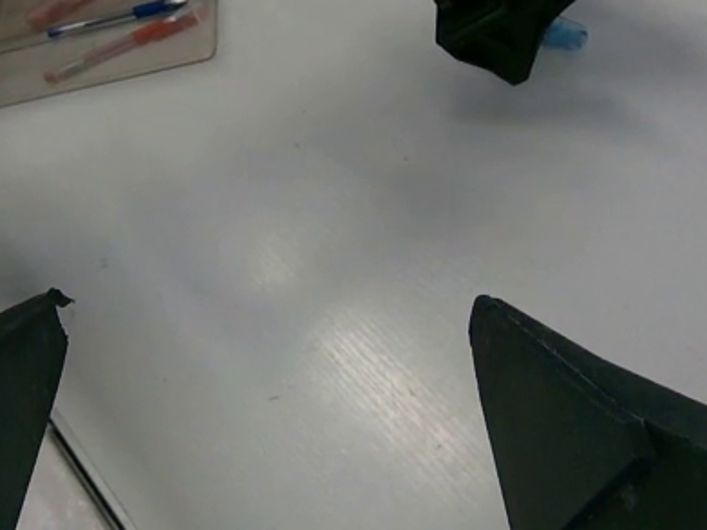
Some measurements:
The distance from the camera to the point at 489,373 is 6 in.
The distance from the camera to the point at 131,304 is 19 in.
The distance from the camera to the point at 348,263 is 18 in.
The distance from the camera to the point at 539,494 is 4 in.
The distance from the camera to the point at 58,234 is 20 in.
